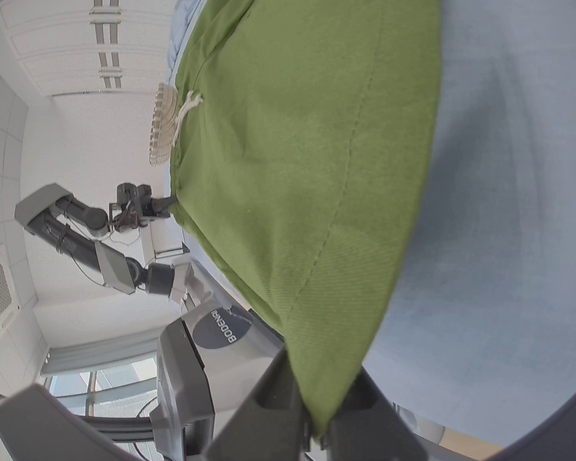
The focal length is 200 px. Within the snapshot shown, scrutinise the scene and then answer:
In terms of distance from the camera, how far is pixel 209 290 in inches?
14.15

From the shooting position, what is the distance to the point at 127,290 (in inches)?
15.12

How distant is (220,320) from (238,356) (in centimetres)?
6.2

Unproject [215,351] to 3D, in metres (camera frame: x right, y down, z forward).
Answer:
(-0.089, 0.144, 0.215)

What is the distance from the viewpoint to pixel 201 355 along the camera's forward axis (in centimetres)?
21.1

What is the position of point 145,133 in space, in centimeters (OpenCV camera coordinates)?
(-203.3, -133.6, 236.2)

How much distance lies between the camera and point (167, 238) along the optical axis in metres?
3.231

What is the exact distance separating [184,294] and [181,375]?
0.940 feet

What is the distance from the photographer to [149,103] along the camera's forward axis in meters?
2.113

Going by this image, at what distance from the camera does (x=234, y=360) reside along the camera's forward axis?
0.667 ft

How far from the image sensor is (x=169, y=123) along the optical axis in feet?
1.586

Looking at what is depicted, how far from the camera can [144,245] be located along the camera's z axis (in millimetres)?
2980

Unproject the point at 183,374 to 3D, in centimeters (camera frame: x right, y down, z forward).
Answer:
(-11.8, 15.6, 18.2)

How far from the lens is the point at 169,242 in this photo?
3.313m
